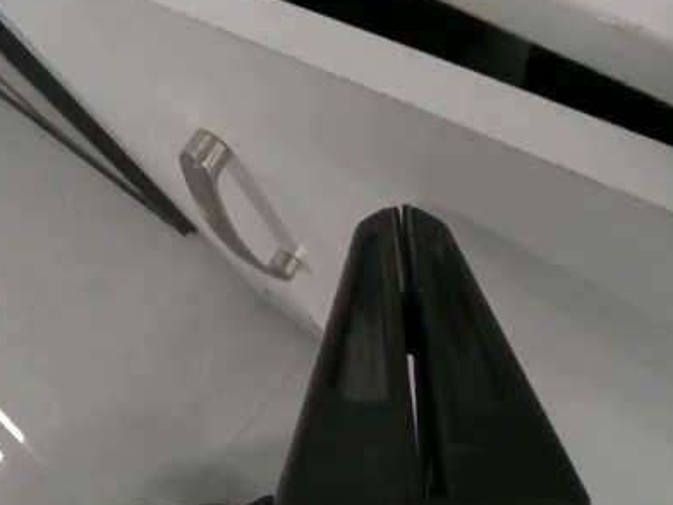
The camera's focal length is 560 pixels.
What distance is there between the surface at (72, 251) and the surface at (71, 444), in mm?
Around 368 mm.
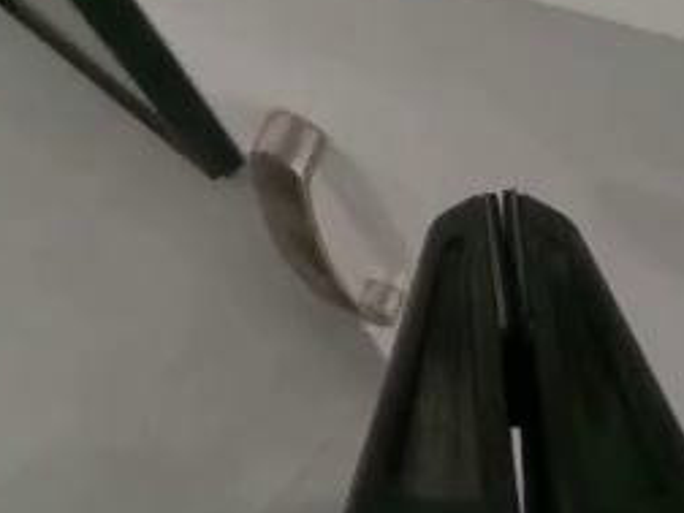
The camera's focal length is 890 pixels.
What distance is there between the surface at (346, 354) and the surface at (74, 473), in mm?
Around 344 mm.
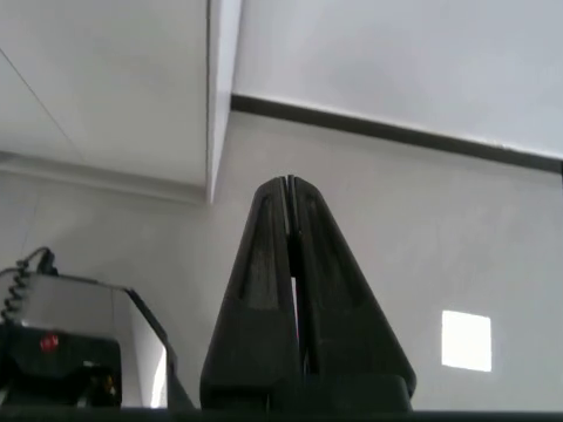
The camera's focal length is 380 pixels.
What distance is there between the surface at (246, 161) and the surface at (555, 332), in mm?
Around 958 mm.
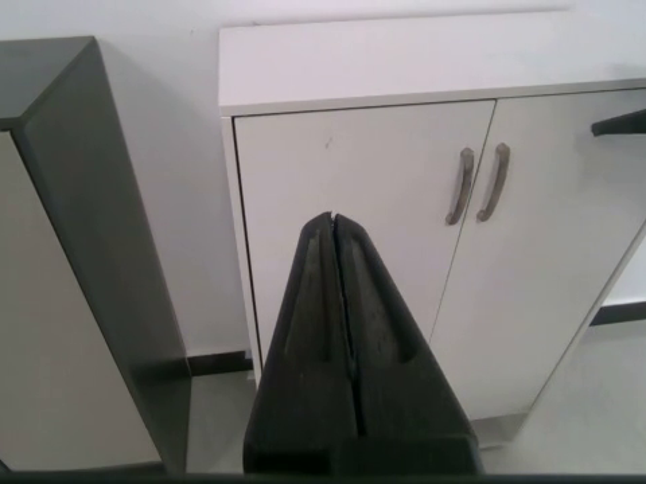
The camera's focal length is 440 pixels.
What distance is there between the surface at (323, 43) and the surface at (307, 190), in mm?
Around 203 mm.
